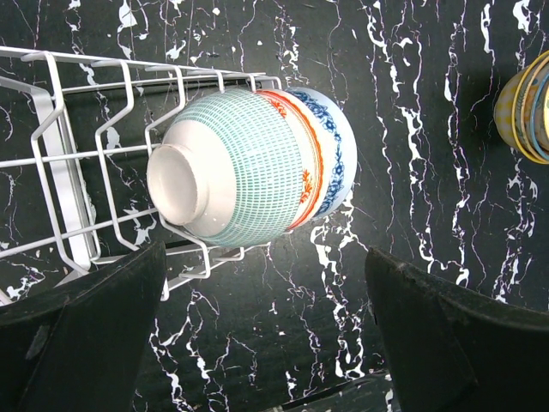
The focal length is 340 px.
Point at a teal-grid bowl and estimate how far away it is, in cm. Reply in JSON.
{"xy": [256, 135], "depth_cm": 19.4}
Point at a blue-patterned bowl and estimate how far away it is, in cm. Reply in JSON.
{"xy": [330, 116], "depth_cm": 25.3}
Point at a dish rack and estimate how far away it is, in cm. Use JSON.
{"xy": [69, 182], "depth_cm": 29.1}
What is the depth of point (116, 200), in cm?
32.1
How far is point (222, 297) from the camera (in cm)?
36.7
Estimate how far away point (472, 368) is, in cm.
7.1
